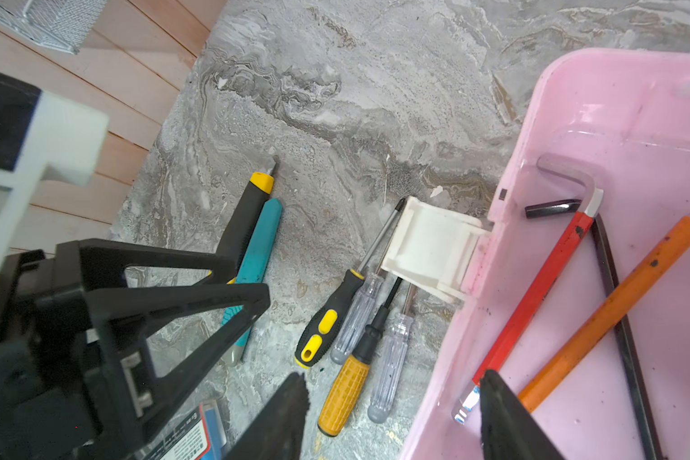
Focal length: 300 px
Input: Turned a quarter turn clockwise, would the thin black L-shaped hex key at (x=563, y=206) sit above the screwdriver at (x=322, y=329) in the picture?
A. no B. yes
Output: A
Input: To stack the screwdriver at (x=322, y=329) on top of the thin black L-shaped hex key at (x=563, y=206), which way across the picture must the screwdriver at (x=322, y=329) be moved, left or right?
A. right B. left
Output: A
Input: If the robot collected items in top-down order as shown in the photo, which of the screwdriver at (x=322, y=329) or the thin black L-shaped hex key at (x=563, y=206) would be collected later?
A. the screwdriver B. the thin black L-shaped hex key
Output: A
Input: I want a half-size crop that excludes the part of the pale pink plastic box at (x=665, y=122). Which half do I discard, right or left?
A. left B. right
Output: B
Input: Taking image rows numbered from the top, is the row of the thin black L-shaped hex key at (x=563, y=206) minus the row of the screwdriver at (x=322, y=329) negative or positive?
A. negative B. positive
Output: A
Input: Is the pale pink plastic box at (x=665, y=122) closer to the image's right edge than to its left edge?
A. no B. yes
Output: B
